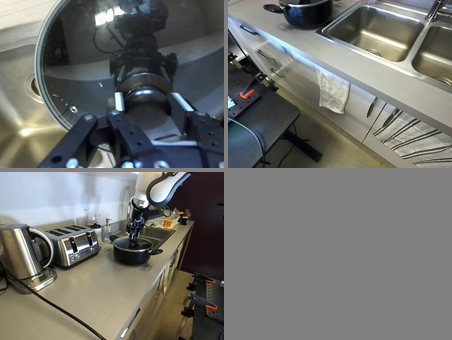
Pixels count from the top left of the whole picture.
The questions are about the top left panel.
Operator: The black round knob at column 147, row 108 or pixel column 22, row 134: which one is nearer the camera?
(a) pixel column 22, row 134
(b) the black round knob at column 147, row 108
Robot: b
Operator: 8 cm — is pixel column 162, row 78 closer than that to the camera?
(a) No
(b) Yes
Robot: a
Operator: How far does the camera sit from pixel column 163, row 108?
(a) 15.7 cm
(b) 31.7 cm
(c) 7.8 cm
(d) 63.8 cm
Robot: a
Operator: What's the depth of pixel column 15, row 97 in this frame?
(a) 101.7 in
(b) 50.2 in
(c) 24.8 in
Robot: c
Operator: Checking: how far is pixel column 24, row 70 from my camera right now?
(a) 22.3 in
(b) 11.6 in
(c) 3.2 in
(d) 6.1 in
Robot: a
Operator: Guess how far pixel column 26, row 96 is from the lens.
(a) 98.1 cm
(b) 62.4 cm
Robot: b
